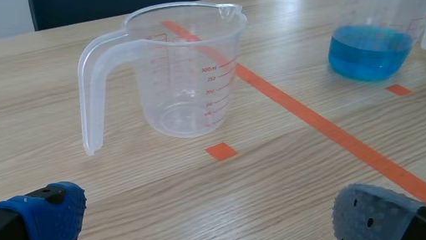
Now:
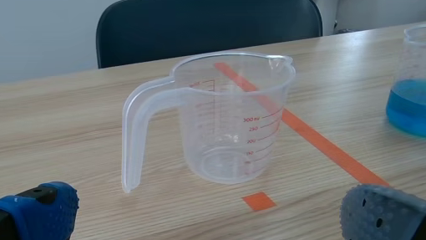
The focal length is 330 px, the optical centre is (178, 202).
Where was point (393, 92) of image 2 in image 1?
[334, 39]
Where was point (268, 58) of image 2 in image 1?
[218, 7]
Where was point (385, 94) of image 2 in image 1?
[326, 43]
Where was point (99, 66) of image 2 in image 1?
[36, 29]
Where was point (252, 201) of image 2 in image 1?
[215, 151]
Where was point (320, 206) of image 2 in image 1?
[278, 151]
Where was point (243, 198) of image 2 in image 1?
[206, 150]
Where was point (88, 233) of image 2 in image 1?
hidden
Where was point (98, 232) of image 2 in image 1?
hidden
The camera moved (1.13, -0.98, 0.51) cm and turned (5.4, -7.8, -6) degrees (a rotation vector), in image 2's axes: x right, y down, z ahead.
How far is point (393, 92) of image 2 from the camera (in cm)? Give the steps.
Same point in image 1: (334, 39)
Lens distortion: small
Without the rotation = (334, 39) rotated by (-5.4, 7.8, 6) degrees = (401, 85)
Disparity in x = 401 - 393 = 8 px, too small to triangulate
Estimated depth ≈ 32.9 cm
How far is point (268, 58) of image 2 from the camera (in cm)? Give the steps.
Same point in image 1: (218, 7)
Lens distortion: small
Without the rotation = (218, 7) rotated by (-5.4, 7.8, 6) degrees = (280, 49)
Disparity in x = 280 - 268 = 12 px
Pixels from centre = 280 - 178 = 102 px
Depth = (focal length × move right - pixels from centre × move ahead) / disparity = (330 × 1.13 - 102 × 0.51) / 12 = (372.9 - 52.02) / 12 = 320.88 / 12 = 26.7 cm
